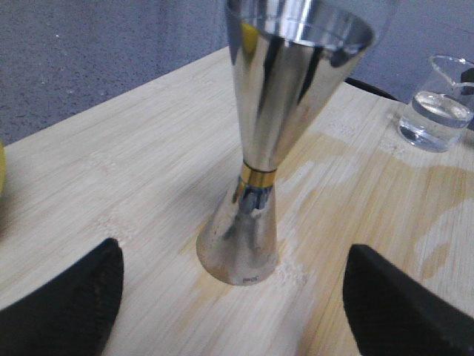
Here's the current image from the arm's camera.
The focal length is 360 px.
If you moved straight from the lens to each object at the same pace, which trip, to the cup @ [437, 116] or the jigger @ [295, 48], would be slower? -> The cup.
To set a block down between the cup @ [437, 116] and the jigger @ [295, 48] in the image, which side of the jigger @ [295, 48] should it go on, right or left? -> Right.
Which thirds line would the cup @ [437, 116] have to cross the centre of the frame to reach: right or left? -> Left.
